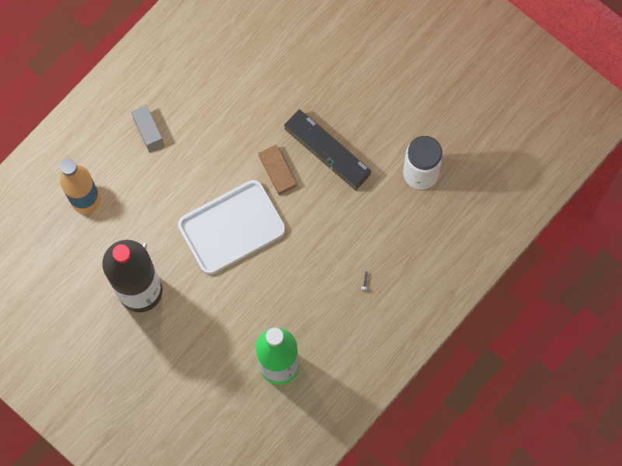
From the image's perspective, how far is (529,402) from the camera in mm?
4049

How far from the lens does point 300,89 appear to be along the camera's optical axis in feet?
11.13

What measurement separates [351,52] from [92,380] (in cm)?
84.0

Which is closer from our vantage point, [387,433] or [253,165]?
[253,165]

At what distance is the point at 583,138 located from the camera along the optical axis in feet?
11.03

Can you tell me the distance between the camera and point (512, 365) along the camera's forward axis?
4.07 m

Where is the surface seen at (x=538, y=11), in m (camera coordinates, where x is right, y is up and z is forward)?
(0.455, 0.444, 3.367)

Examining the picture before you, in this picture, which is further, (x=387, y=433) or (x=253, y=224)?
(x=387, y=433)

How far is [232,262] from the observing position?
3.30 m

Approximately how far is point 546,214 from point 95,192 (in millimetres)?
888

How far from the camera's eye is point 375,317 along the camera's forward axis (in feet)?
10.74

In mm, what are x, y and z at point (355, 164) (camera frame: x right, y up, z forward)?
(88, 136, 3317)

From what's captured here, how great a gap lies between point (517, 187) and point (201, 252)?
638 millimetres

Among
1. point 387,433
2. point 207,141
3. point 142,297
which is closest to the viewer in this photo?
point 142,297

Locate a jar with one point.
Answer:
[423, 162]

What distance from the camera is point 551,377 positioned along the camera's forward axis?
4063 mm

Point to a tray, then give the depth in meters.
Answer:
[231,227], 3.320 meters

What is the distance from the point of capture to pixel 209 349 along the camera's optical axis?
10.704 ft

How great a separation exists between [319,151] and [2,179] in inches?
24.94
